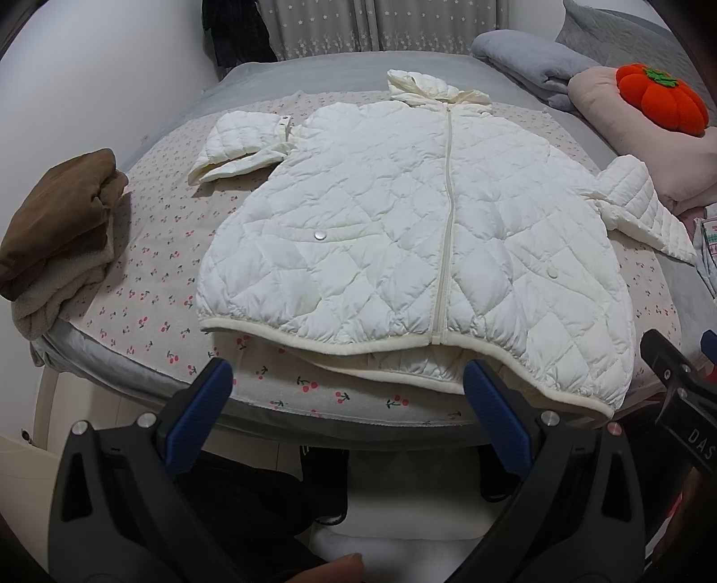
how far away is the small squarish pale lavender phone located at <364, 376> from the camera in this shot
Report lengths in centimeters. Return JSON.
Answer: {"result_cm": null}
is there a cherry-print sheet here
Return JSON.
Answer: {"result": true}
